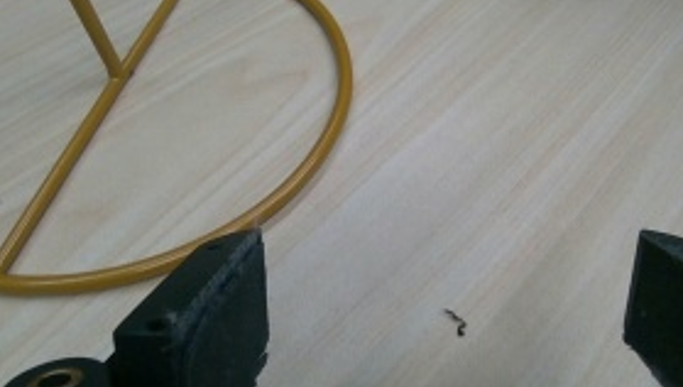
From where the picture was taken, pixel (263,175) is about 16.9 cm away.
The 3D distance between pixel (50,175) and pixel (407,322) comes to 11.7 cm.
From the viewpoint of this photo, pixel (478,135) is 17.5 cm away.
